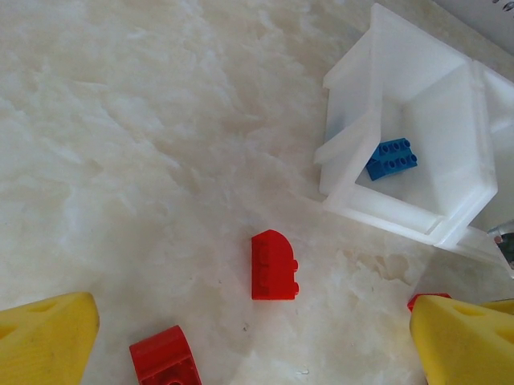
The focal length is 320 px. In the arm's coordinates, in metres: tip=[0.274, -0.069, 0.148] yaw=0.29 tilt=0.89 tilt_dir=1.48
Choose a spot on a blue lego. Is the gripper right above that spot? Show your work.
Blue lego: at (393, 156)
Where the gripper would land: (168, 309)
Offset right in the picture ≈ 0.195 m
Offset up in the picture ≈ 0.141 m
Picture right, in the arm's axes = (cos(yaw), sin(yaw)) = (cos(0.29), sin(0.29)) = (0.958, 0.286)
Picture up, in the arm's axes = (-sin(yaw), cos(yaw)) = (-0.286, 0.958)
Move = offset right × picture right + offset up × picture up = 0.195 × (0.958, 0.286) + 0.141 × (-0.286, 0.958) = (0.146, 0.191) m
Target = tip + move = (0.274, -0.069) + (0.146, 0.191) = (0.420, 0.122) m
Length of the move = √(0.146² + 0.191²) = 0.240 m
Lined up (within 0.02 m)? 0.240 ≥ 0.02, so no
